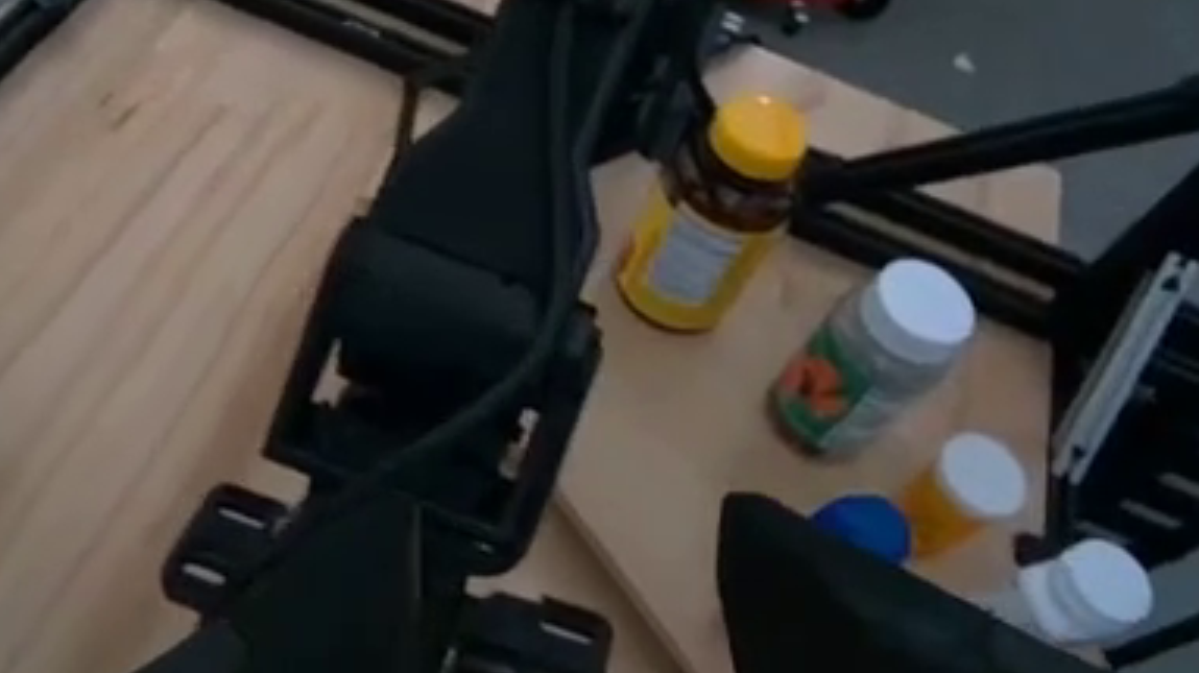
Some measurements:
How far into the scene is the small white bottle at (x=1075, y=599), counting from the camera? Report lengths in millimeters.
roughly 452 millimeters

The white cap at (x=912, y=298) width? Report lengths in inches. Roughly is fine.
roughly 2 inches

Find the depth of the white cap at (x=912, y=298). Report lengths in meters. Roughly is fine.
roughly 0.48 meters

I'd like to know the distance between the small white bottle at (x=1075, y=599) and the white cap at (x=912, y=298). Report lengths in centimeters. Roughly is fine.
roughly 15 centimeters

